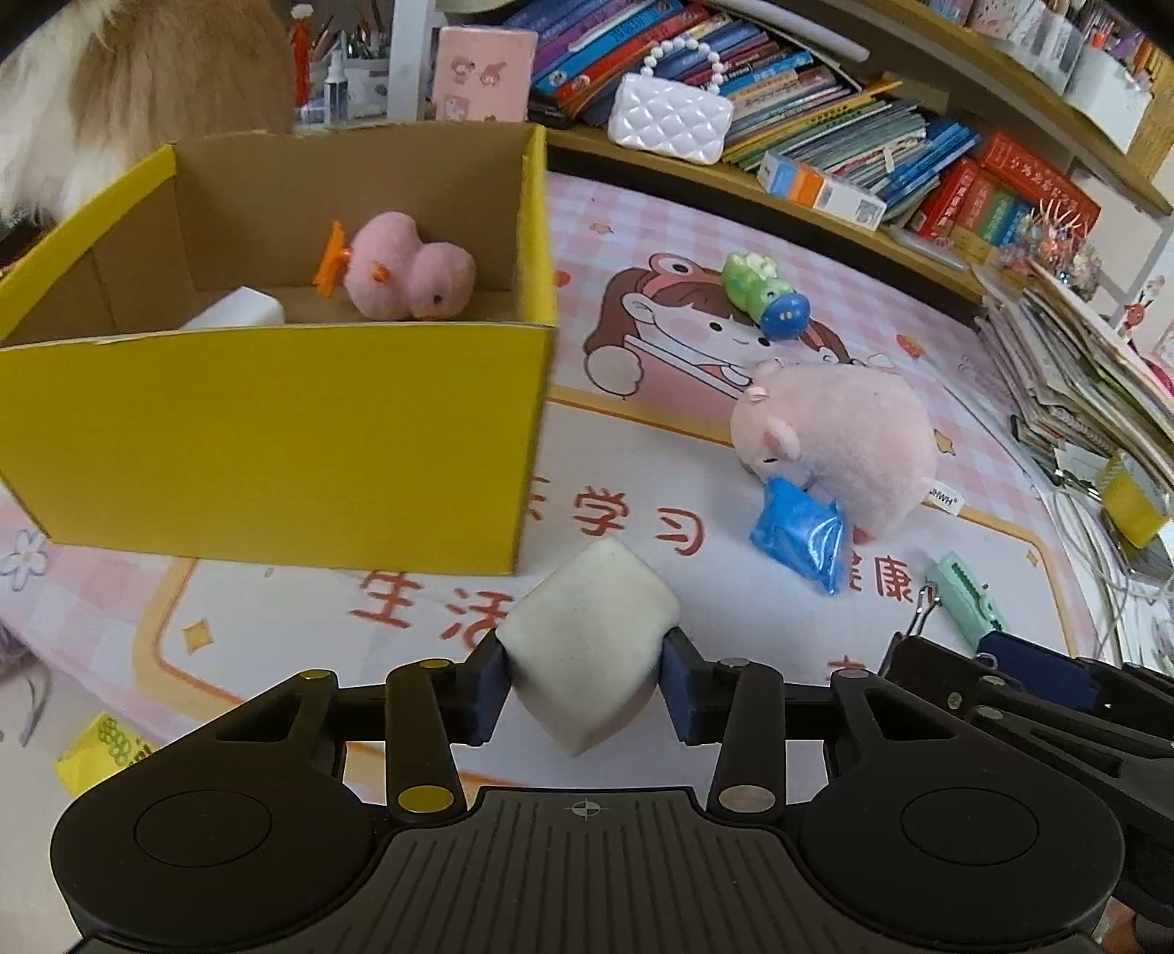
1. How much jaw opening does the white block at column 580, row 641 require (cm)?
Approx. 5.1 cm.
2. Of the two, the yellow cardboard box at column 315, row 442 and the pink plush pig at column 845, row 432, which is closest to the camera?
The yellow cardboard box.
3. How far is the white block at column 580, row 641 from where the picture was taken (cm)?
Approx. 13.8 cm.
